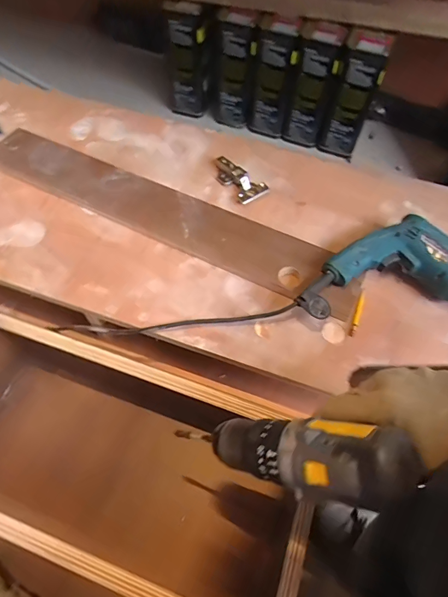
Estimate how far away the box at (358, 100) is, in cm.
86.8
